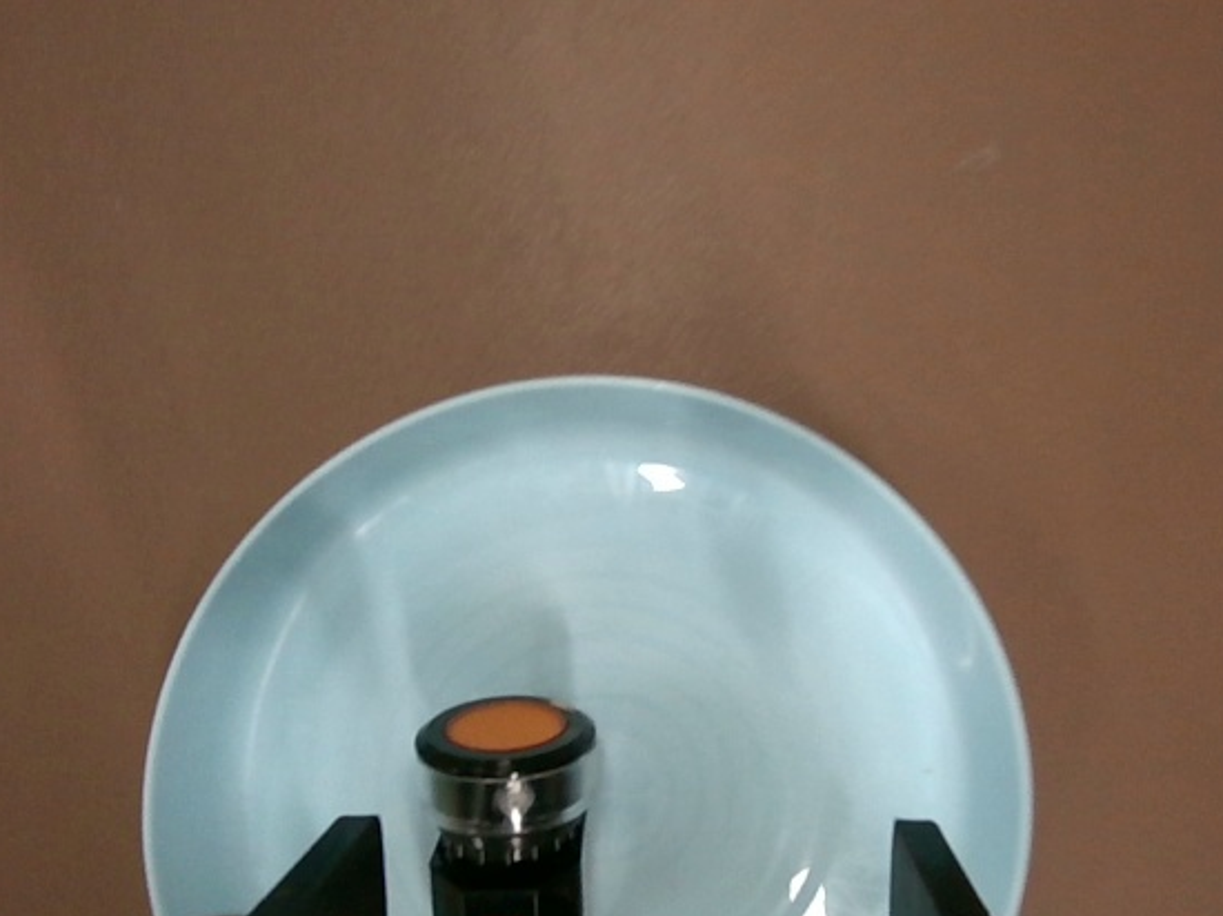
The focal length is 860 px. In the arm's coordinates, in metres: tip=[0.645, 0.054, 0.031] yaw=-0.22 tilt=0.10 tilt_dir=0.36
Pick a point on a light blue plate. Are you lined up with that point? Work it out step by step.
Light blue plate: pixel (637, 552)
Going straight down, the gripper lands at: (635, 810)
Error right in the picture ≈ 0.001 m
Error up in the picture ≈ 0.059 m
Picture right, in the arm's axes = (cos(yaw), sin(yaw)) = (cos(-0.22), sin(-0.22)) = (0.976, -0.218)
Picture up, in the arm's axes = (-sin(yaw), cos(yaw)) = (0.218, 0.976)
Move = error right × picture right + error up × picture up = 0.001 × (0.976, -0.218) + 0.059 × (0.218, 0.976) = (0.014, 0.057) m
Goal = tip + move = (0.645, 0.054) + (0.014, 0.057) = (0.659, 0.111) m
Length of the move = √(0.014² + 0.057²) = 0.059 m
Lined up (within 0.02 m)? 0.059 ≥ 0.02, so no
